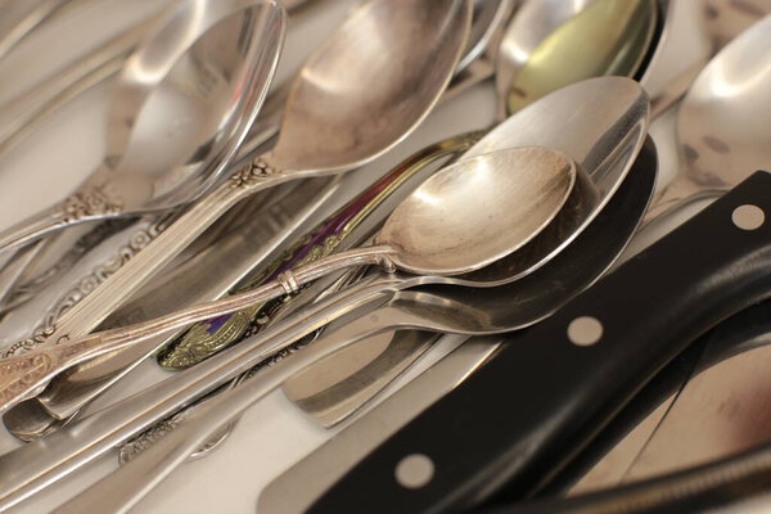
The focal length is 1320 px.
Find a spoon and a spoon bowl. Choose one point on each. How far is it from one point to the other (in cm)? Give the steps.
Spoon: pixel (535, 124), depth: about 29.2 cm
Spoon bowl: pixel (478, 211), depth: about 27.4 cm
Gap in the image plane: about 2.4 cm
Depth gap = 29.2 - 27.4 = 1.8 cm
Straight-line distance = sqrt(gap in the image plane^2 + depth gap^2) = sqrt(2.4^2 + 1.8^2) = 3.0 cm
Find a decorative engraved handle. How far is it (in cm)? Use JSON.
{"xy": [302, 255], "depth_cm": 28.1}
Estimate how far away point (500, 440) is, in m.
0.234
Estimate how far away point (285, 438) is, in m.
0.260
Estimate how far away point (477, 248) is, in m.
0.267
